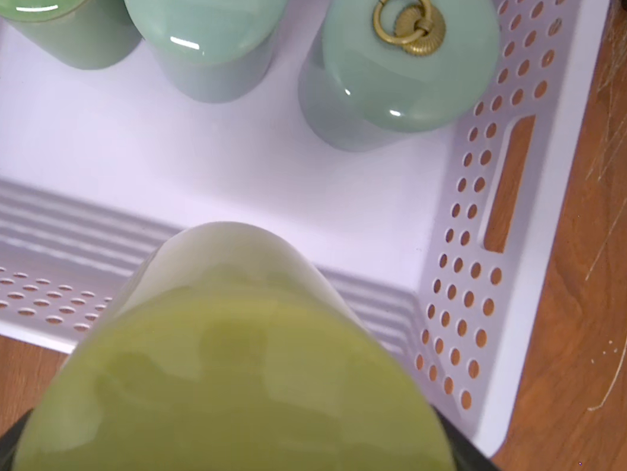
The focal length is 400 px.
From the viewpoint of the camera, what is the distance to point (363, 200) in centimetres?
27.3

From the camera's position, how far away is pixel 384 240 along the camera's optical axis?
10.95 inches

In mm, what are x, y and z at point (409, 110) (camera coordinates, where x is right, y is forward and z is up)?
(40, 188, 53)

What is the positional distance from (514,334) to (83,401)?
198 mm

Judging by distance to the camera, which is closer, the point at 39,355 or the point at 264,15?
the point at 264,15

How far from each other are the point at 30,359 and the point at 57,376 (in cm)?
24.2

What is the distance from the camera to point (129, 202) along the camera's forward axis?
24.3cm

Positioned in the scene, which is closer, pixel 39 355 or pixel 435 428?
pixel 435 428

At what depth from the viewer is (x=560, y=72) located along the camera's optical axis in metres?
0.207

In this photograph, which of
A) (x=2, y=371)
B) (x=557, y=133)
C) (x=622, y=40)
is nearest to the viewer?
(x=557, y=133)

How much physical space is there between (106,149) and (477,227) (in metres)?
0.226

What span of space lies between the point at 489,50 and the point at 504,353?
0.419 feet

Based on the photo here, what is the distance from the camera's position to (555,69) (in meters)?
0.210

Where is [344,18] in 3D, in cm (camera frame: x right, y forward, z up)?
(1.3, 17.8, 9.1)

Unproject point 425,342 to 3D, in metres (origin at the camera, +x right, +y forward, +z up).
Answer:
(0.064, 0.266, -0.059)

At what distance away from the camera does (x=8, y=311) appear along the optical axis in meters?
0.174

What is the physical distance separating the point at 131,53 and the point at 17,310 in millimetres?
160

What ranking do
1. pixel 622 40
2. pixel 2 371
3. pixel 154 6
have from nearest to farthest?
pixel 154 6
pixel 2 371
pixel 622 40

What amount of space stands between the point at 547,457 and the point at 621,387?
0.065 m

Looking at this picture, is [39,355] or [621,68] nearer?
[39,355]

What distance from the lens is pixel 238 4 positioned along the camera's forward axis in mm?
166

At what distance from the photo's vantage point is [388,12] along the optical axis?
177 mm

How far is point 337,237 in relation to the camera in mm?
272
